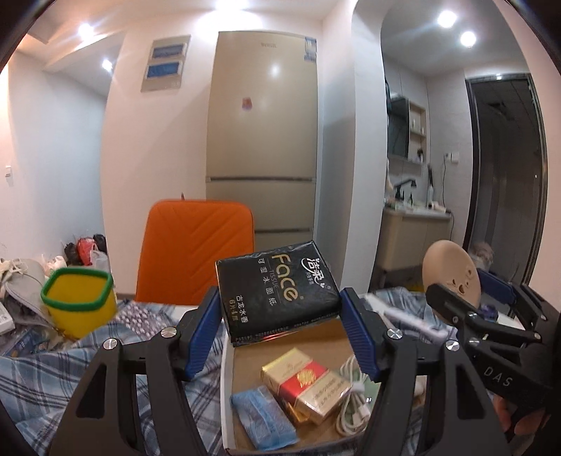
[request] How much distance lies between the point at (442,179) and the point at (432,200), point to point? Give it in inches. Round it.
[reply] About 10 inches
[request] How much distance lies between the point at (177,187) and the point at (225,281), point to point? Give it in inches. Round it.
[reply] About 56 inches
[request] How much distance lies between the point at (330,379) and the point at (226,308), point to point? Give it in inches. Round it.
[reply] About 7 inches
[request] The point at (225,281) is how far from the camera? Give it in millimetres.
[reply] About 115 millimetres
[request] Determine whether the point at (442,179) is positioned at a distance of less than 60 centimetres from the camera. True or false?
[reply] False
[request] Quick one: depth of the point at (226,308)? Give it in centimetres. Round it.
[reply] About 11 centimetres
